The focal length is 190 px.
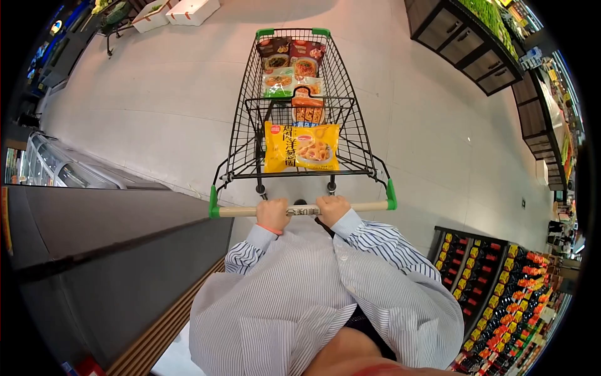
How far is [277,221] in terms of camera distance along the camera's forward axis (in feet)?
1.506

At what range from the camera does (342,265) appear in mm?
265

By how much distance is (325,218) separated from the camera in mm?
479

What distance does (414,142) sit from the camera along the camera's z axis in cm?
141.6

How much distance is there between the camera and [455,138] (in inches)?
52.00

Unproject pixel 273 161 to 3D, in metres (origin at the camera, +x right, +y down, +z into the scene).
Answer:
(-0.082, -0.092, 0.664)

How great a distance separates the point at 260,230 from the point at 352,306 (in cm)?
30.6

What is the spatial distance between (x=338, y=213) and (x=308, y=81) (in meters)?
0.836

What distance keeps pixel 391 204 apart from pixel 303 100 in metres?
0.718

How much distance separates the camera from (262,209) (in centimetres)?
45.5

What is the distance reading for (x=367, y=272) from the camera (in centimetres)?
24.4

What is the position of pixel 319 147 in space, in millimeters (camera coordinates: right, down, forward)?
(78, -138, 657)

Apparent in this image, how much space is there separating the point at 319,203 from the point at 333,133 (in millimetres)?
314

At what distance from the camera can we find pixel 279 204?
46.0cm

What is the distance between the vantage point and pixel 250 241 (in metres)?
0.439

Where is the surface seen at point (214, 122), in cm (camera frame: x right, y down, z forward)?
(-60.7, -48.1, 126.9)
